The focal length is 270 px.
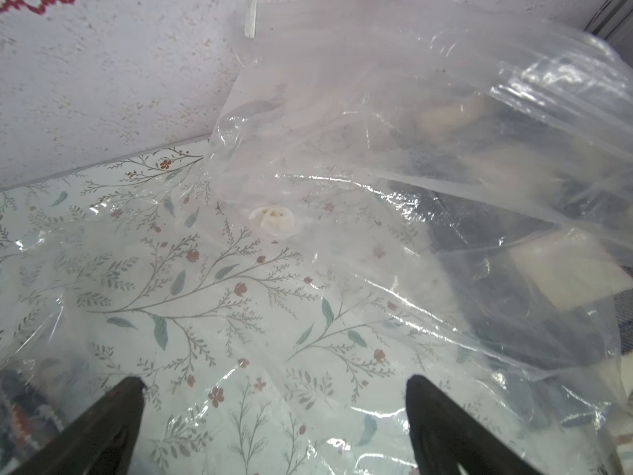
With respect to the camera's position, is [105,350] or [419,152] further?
[419,152]

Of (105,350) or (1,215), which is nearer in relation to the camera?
(105,350)

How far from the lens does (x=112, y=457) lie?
0.242ft

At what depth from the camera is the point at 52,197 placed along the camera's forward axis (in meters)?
0.343

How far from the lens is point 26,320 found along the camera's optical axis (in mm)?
280

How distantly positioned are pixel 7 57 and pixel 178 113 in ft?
0.574

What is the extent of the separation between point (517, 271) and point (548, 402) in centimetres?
11.5

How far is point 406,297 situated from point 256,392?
184mm

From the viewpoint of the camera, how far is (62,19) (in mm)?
240

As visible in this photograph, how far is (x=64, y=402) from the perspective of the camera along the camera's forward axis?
0.252 meters

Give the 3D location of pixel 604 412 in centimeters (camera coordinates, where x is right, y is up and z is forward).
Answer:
(24.9, -14.2, 26.9)

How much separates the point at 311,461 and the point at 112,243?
0.324m

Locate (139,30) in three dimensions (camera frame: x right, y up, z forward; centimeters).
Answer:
(-19.5, 21.3, 27.6)

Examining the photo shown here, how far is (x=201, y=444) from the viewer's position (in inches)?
9.76

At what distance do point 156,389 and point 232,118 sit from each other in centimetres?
34.8

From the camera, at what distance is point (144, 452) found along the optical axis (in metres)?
0.242

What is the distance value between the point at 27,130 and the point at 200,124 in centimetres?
21.5

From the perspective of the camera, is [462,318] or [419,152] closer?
[462,318]

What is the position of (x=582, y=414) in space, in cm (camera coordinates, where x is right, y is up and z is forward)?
(23.5, -14.8, 27.3)

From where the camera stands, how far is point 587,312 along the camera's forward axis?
0.296m

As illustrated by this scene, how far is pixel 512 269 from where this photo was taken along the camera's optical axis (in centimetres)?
31.6
